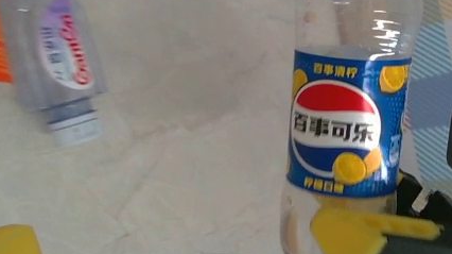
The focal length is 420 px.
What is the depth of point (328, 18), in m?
0.215
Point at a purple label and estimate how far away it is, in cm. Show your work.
Position in the image: (63, 54)
Opposite edges: (49, 6), (73, 88)
Span in the image = √((73 - 49)² + (88 - 6)²) = 85 px
True span ≈ 5.5 cm
Distance = focal length × true span / span in the image = 420 × 5.5 / 85 = 27.2 cm
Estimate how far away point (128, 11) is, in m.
0.385
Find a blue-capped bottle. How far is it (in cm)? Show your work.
Position in the image: (360, 1)
Opposite edges: (293, 69), (407, 78)
Span in the image = √((407 - 293)² + (78 - 69)²) = 114 px
True span ≈ 6.0 cm
Distance = focal length × true span / span in the image = 420 × 6.0 / 114 = 22.1 cm
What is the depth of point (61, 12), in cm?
26.9
